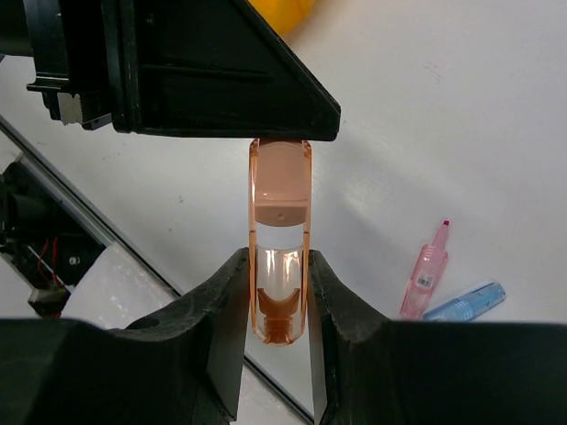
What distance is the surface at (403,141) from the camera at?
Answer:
Maybe 40.1 cm.
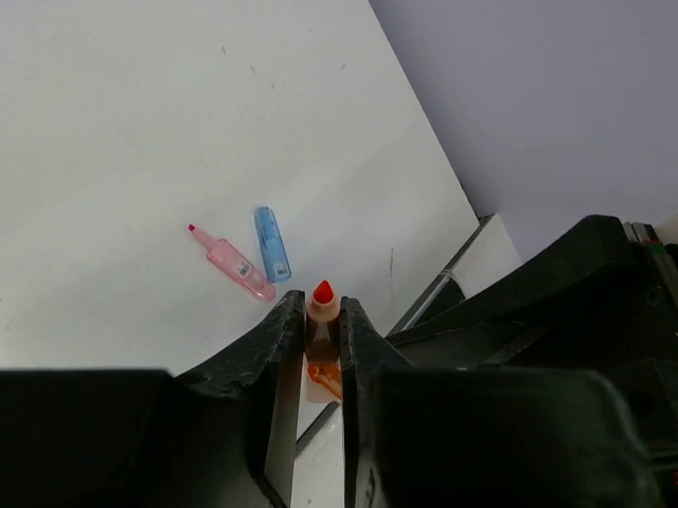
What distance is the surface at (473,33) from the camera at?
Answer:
Maybe 60.2 cm.
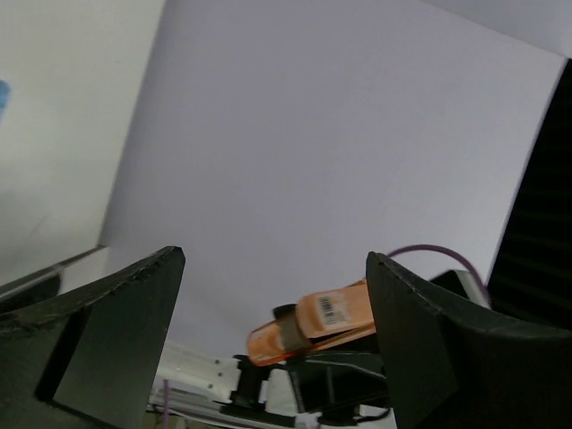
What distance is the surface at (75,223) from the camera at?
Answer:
Maybe 57.8 cm.
